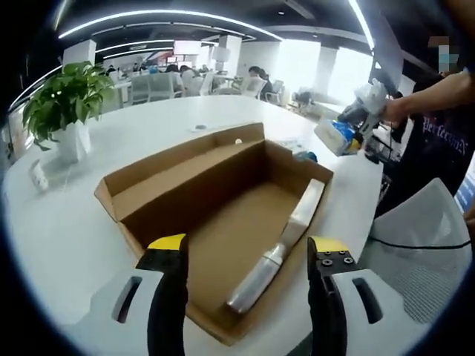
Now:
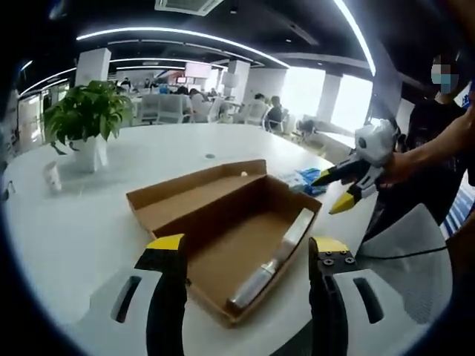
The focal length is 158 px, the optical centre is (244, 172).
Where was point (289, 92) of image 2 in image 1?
[284, 64]
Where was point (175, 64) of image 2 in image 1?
[164, 45]
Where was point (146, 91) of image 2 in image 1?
[135, 74]
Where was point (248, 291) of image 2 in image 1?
[249, 290]
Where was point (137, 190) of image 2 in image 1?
[115, 172]
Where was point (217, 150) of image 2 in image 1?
[208, 120]
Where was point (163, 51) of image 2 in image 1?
[150, 34]
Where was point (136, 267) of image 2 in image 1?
on the gripper
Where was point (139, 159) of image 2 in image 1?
[123, 140]
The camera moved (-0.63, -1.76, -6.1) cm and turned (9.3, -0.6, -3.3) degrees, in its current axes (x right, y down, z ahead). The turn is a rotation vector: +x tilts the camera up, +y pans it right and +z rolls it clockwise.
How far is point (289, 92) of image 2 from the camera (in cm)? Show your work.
Same point in image 1: (284, 64)
Lens distortion: too large to triangulate
Depth by eye: about 483.8 cm
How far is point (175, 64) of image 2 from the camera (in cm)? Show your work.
Same point in image 1: (164, 45)
Lens distortion: too large to triangulate
Depth by eye: about 476.2 cm
